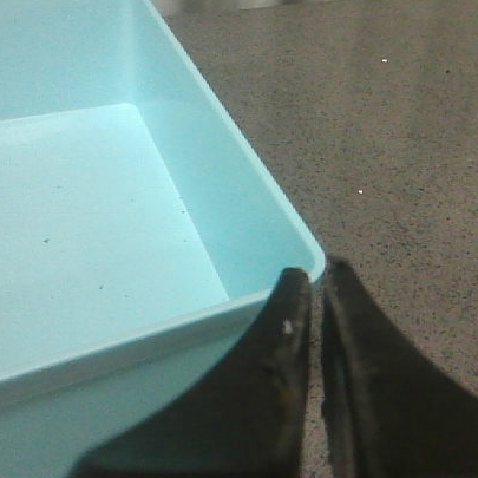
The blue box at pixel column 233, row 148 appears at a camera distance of 10.8 inches.
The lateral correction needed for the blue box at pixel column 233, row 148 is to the left.
